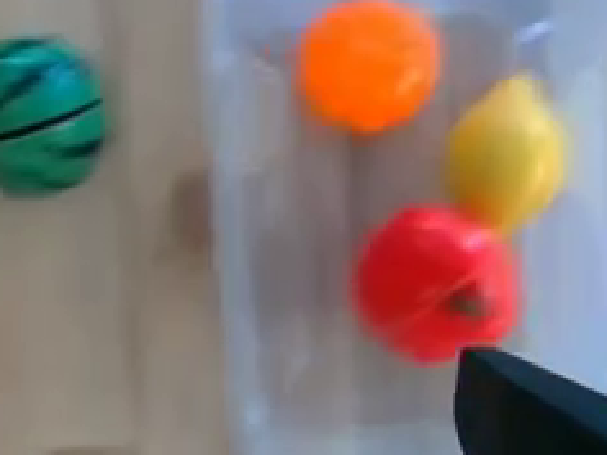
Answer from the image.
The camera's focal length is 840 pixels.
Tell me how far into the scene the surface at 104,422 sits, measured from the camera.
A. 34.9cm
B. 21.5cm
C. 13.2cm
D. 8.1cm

A.

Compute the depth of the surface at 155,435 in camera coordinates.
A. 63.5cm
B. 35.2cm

B.

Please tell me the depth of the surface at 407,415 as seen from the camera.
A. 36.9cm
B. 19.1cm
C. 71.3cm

A.

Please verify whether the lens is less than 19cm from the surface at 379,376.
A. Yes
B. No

B.

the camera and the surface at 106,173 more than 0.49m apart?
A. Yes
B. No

B.

